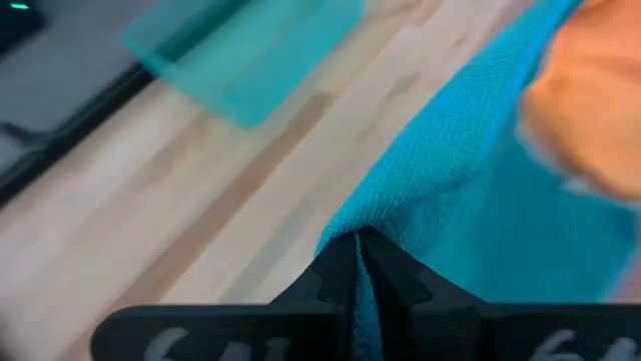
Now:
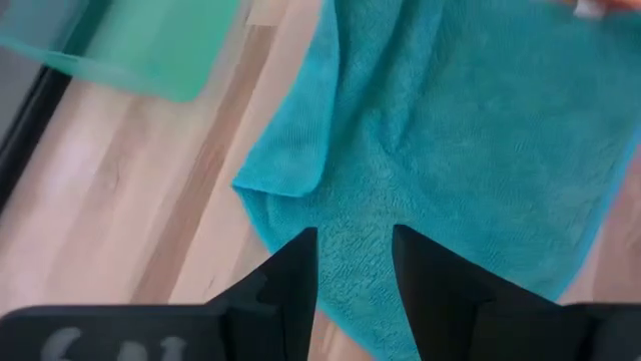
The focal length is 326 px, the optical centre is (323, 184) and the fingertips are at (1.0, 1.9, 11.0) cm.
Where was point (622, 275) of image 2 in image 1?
out of view
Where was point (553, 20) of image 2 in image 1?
[548, 188]
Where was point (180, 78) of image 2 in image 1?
[247, 109]
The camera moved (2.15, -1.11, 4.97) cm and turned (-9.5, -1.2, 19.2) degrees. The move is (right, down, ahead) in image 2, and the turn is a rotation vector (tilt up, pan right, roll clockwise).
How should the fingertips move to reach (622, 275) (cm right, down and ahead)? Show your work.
Same point in image 1: out of view, so can't triangulate
Estimated depth: about 17.9 cm
Right of the camera: about 16.7 cm
Down from the camera: about 5.1 cm
Offset = (right, down, depth) - fingertips = (16.7, 5.1, 17.9) - (1.0, 1.9, 11.0) = (15.7, 3.2, 6.9) cm
Between the fingers? no
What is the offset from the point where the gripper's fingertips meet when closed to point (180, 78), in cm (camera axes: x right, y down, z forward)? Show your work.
Same point in image 1: (247, 109)
Lens distortion: small
With the camera's turn undone = (247, 109) rotated by (9.5, 1.2, -19.2) degrees = (220, 81)
Disparity in x = 220 - 180 = 40 px
Pixels from centre = 220 - 323 = -103 px
Depth = (focal length * move right - pixels from centre * move ahead) / disparity = (326 * 2.15 - (-103) * 4.97) / 40 = (700.9 - (-511.91)) / 40 = 1212.81 / 40 = 30.3 cm
Right of the camera: about -13.4 cm
Down from the camera: about -9.9 cm
Offset = (right, down, depth) - fingertips = (-13.4, -9.9, 30.3) - (1.0, 1.9, 11.0) = (-14.4, -11.8, 19.3) cm
Between the fingers? no
